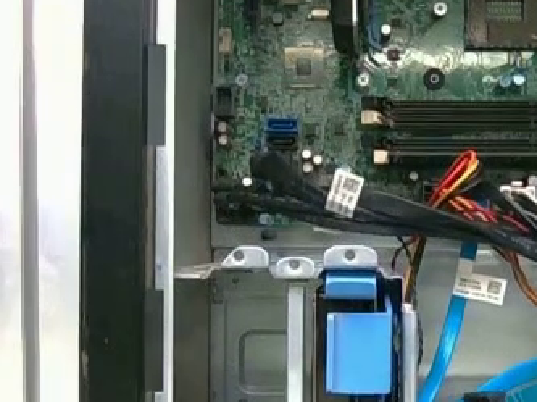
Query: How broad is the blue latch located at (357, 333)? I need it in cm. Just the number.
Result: 2.1
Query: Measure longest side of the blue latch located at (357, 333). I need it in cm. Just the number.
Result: 4.0
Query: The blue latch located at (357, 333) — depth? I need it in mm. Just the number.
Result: 209
